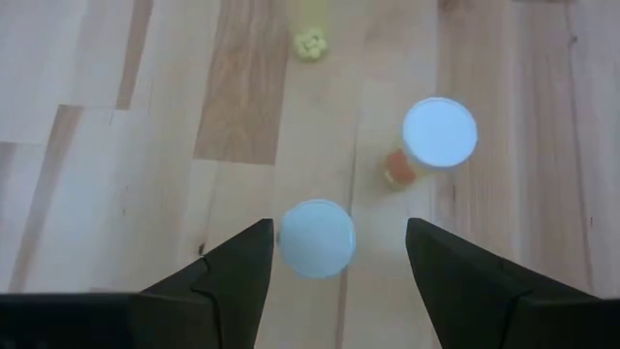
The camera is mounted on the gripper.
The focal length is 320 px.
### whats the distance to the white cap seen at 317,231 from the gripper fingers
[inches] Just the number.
0.4

